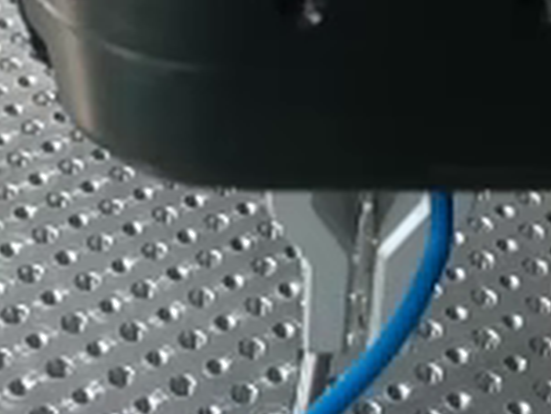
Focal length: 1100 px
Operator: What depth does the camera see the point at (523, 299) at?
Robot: Approximately 39.5 cm.
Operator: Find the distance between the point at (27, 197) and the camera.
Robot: Its depth is about 41.0 cm.
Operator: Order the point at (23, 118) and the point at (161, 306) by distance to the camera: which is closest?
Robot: Closer: the point at (161, 306)
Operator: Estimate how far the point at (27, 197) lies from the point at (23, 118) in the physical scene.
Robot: Around 4.9 cm.
